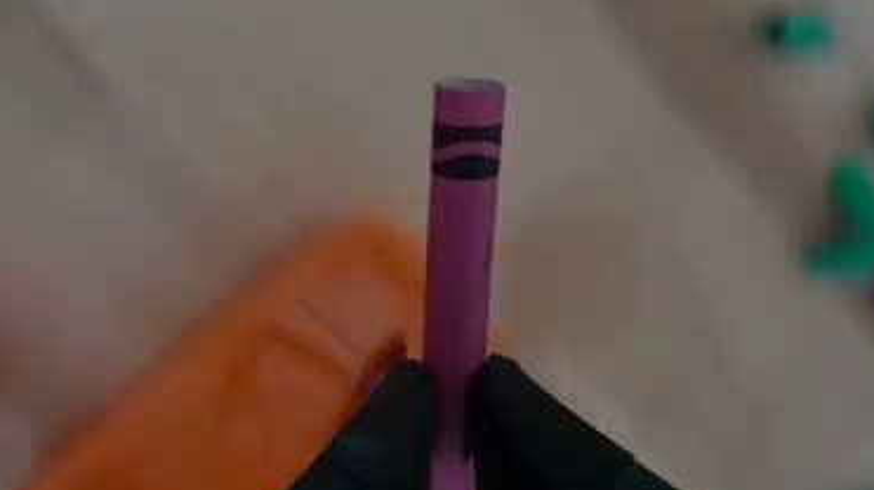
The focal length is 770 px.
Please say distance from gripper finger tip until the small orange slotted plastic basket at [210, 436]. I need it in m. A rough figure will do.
Close to 0.14 m.
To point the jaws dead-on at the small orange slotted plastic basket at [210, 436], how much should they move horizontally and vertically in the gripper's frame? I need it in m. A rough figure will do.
You'd move 0.06 m to the left and 0.08 m down.
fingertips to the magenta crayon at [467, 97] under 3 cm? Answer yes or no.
no
